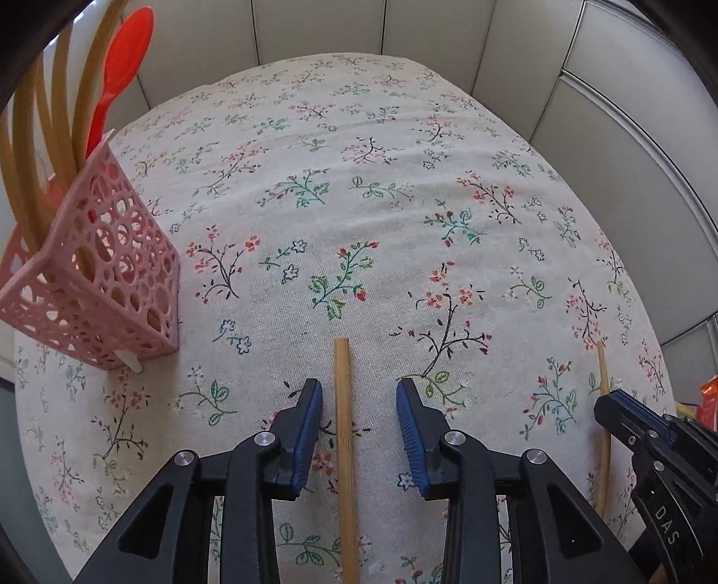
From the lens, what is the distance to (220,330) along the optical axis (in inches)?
5.37

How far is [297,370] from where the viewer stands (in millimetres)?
131

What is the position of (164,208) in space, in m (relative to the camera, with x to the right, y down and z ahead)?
(-0.165, -0.090, 0.177)

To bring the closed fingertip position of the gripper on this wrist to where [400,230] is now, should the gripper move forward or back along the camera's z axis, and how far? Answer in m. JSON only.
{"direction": "forward", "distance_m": 0.037}

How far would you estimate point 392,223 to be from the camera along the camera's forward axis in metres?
0.170

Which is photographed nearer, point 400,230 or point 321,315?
point 321,315

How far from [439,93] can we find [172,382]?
0.434 meters

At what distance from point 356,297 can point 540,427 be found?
0.423 ft

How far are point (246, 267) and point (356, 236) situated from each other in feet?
0.227

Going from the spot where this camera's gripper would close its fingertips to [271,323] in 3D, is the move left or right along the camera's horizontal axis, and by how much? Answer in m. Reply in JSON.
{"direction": "left", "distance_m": 0.047}

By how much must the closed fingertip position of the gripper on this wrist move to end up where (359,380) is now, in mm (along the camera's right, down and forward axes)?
(0, -4, 1)

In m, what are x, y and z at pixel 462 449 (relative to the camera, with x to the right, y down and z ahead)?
(0.031, 0.041, 0.074)

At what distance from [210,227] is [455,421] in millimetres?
193

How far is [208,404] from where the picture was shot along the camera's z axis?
0.121 m

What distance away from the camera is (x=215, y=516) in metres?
0.097

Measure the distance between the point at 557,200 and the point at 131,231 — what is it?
32.1 centimetres

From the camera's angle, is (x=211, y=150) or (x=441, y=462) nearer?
(x=441, y=462)

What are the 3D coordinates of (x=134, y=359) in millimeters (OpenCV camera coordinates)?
(-130, 25, 118)

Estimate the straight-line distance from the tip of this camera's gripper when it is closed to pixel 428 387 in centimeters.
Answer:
3.4

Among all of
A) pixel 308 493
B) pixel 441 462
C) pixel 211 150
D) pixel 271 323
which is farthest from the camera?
pixel 211 150

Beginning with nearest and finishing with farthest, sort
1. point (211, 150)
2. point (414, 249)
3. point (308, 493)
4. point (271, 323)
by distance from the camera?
point (308, 493)
point (271, 323)
point (414, 249)
point (211, 150)

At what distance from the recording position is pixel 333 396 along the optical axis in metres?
0.127

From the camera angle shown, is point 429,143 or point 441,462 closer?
point 441,462

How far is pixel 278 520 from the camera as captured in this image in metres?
0.101

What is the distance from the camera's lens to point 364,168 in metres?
0.193

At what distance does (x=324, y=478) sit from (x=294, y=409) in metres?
0.043

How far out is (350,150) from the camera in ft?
0.677
